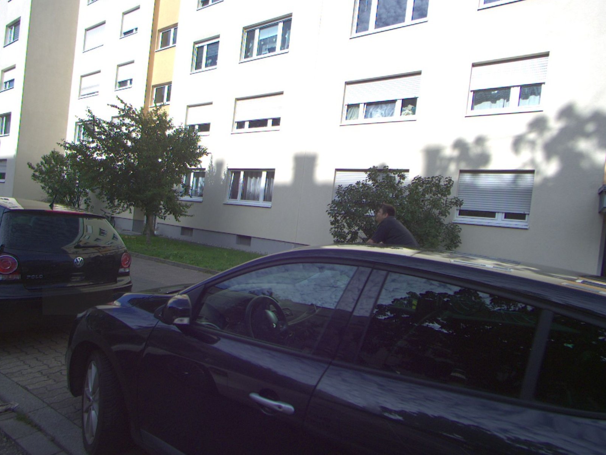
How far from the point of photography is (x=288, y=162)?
529 inches

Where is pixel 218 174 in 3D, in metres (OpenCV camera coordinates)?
(-3.50, -2.09, 15.41)

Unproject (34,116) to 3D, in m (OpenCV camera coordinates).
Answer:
(-15.98, -6.34, 21.80)

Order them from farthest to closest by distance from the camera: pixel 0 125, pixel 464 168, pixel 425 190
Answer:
1. pixel 0 125
2. pixel 464 168
3. pixel 425 190

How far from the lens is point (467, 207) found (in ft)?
33.5

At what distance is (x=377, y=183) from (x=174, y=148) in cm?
656

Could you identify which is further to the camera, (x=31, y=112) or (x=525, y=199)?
(x=31, y=112)

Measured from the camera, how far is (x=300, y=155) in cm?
1315

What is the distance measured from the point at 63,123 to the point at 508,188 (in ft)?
81.7

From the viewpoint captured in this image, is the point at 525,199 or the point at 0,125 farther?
the point at 0,125

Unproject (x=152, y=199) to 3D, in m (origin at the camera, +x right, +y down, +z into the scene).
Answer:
(-5.01, -0.88, 12.24)

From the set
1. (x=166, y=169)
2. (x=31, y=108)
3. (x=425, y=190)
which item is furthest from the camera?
(x=31, y=108)

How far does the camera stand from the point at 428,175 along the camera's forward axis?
10672mm

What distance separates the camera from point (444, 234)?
10.3 meters

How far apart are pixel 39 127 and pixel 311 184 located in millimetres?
19117

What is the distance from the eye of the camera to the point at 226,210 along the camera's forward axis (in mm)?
15032

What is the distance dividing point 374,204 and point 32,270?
6.87 meters

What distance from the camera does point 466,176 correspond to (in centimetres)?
1028

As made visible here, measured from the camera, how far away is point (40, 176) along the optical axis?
18.4 meters

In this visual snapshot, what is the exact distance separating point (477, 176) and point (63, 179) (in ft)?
63.2

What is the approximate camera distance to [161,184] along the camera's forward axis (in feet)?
40.6

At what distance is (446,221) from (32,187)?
924 inches

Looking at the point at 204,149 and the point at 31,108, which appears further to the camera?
the point at 31,108
